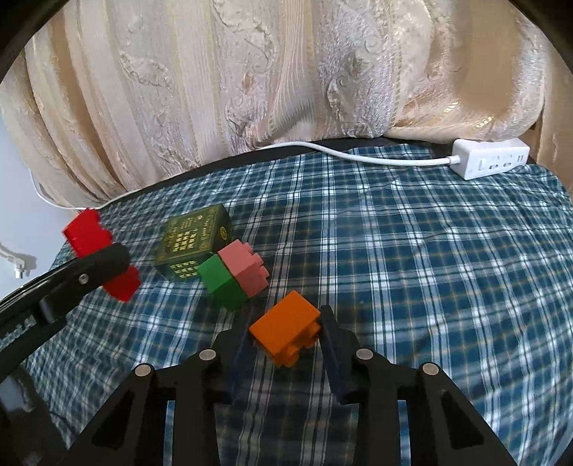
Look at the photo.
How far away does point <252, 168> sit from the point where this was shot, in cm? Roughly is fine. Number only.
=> 33
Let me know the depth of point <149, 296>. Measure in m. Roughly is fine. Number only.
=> 0.19
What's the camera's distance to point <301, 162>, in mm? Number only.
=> 305
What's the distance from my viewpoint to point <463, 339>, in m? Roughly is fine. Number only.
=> 0.10
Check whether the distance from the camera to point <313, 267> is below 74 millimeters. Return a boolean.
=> False
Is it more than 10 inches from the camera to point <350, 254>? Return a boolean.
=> False
